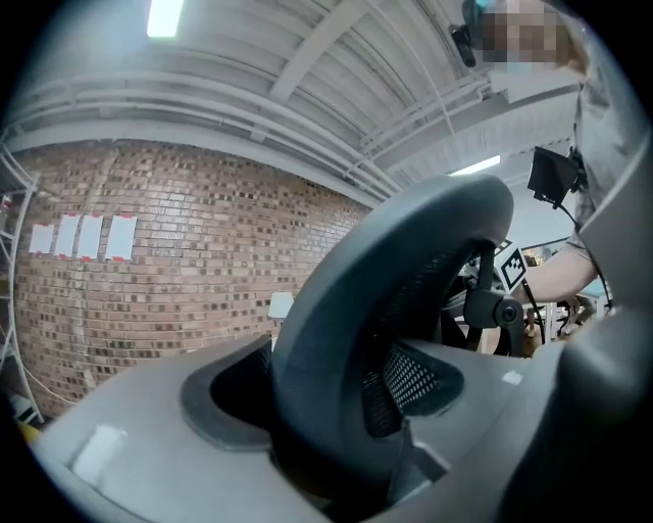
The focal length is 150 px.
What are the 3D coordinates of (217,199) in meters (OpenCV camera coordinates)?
(-0.844, -0.489, 1.018)

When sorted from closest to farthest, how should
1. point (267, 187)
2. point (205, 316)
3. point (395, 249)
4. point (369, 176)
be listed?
point (395, 249)
point (205, 316)
point (267, 187)
point (369, 176)

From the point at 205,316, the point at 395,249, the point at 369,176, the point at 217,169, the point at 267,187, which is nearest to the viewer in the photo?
the point at 395,249

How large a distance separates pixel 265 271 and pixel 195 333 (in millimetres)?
684

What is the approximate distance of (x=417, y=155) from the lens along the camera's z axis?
1639 millimetres

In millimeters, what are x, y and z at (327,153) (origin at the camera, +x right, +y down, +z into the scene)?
(15, -1141, 1429)

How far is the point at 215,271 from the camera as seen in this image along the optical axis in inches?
37.39

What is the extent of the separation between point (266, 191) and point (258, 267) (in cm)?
71.1

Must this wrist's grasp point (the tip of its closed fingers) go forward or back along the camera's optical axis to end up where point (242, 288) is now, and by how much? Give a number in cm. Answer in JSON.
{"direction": "forward", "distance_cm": 94.0}

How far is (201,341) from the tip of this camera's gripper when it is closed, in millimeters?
1184

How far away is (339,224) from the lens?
185.4 centimetres

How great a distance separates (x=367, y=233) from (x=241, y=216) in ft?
4.360

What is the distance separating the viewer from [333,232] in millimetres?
1756

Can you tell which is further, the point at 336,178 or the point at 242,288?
the point at 336,178

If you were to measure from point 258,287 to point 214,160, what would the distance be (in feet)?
3.805

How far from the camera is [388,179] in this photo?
193.3 cm

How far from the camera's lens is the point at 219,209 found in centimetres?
102.1

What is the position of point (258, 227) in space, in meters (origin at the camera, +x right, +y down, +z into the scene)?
(-0.557, -0.289, 1.209)

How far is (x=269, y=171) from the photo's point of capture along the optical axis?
1358mm

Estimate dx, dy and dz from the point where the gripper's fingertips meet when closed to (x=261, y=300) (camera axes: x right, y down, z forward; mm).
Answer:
(-502, 248, 1016)

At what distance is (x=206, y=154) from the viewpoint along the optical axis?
96.8cm

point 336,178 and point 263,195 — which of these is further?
point 336,178

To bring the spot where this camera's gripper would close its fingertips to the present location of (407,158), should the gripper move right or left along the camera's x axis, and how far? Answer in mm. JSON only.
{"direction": "right", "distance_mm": 1098}

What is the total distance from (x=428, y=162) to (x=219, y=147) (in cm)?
287.2

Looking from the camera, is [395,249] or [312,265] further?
[312,265]

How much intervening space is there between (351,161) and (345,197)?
0.489 m

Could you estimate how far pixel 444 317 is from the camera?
20.9 centimetres
